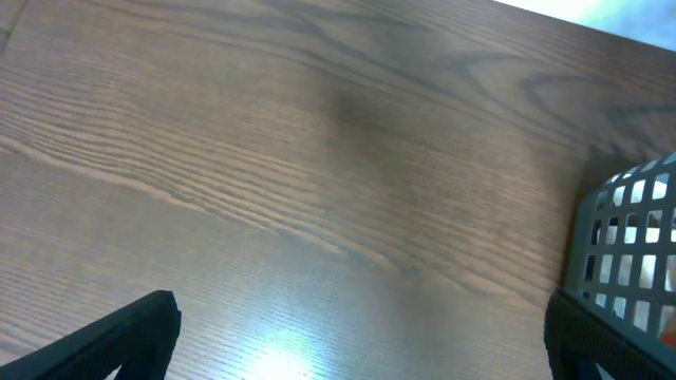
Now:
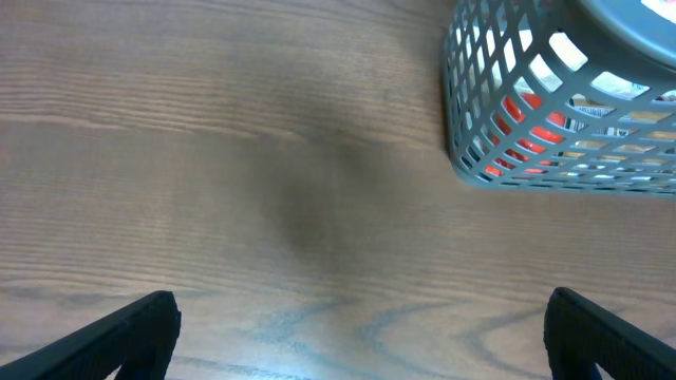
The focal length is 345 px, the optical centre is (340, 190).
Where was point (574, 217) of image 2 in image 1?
out of view
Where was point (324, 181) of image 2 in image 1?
[408, 324]
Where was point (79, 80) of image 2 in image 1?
[165, 141]
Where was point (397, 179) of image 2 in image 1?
[488, 341]
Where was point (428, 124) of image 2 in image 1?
[541, 278]
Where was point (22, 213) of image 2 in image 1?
[96, 290]
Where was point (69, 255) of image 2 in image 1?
hidden
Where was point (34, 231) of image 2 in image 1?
[105, 313]
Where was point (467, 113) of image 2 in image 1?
hidden
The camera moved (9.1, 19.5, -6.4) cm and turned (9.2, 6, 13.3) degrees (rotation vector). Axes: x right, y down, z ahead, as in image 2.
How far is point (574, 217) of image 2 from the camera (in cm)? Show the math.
In image 1: out of view, so can't triangulate
Estimated depth ~ 41.8 cm
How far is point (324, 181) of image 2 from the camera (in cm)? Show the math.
In image 1: (408, 324)
Lens distortion: small
Without the rotation = (408, 324) rotated by (-9.2, -6, -13.3) degrees = (412, 372)
Shift in y = 372 - 181 = 191 px
Pixels from centre = 372 - 190 = 182 px
Depth = (focal length * move down - pixels from centre * move ahead) / shift = (345 * 19.5 - 182 * (-6.4)) / 191 = (6727.5 - (-1164.8)) / 191 = 7892.3 / 191 = 41.3 cm
